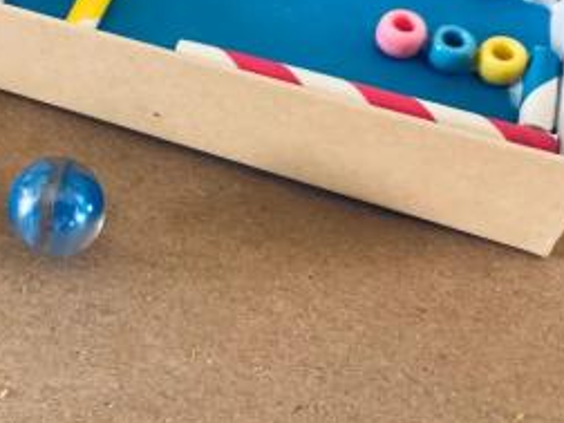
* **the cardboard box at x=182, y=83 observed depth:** 32.7 cm
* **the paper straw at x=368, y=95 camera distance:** 33.3 cm
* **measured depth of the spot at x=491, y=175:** 31.5 cm
